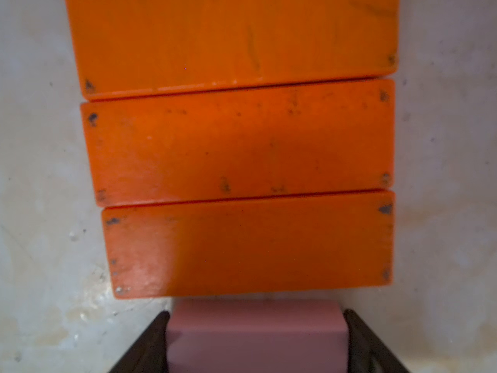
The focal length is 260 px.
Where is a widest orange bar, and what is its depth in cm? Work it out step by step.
Location: (275, 21)
Edge pixels: (72, 38), (397, 10)
Apparent size = sqrt((397 - 72)^2 + (38 - 10)^2) = 326 px
True size ≈ 9.0 cm
Depth = focal length * true size / apparent size = 260 * 9.0 / 326 = 7.2 cm
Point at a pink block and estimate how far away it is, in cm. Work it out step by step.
Location: (254, 353)
Edge pixels: (167, 353), (347, 353)
Apparent size = 347 - 167 = 180 px
True size ≈ 5.8 cm
Depth = focal length * true size / apparent size = 260 * 5.8 / 180 = 8.4 cm
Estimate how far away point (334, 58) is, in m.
0.072
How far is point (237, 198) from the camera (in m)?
0.079
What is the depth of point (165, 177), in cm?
7.8
